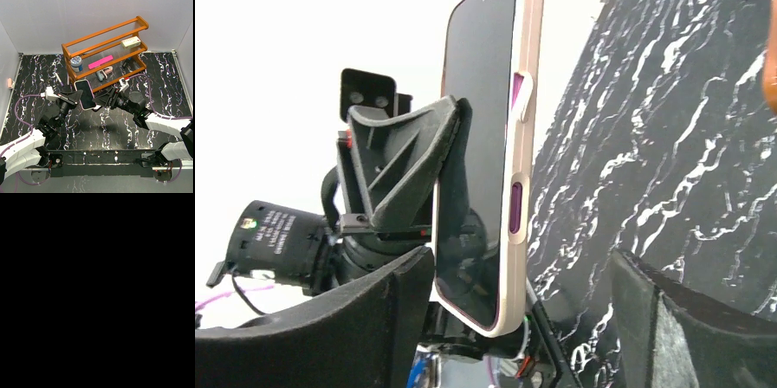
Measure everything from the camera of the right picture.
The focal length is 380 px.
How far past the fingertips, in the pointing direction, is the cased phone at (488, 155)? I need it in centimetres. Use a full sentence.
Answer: Along where the gripper points, the separation between its tips and the cased phone at (488, 155) is 3.2 cm.
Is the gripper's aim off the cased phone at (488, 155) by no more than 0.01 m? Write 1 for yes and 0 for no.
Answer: 0
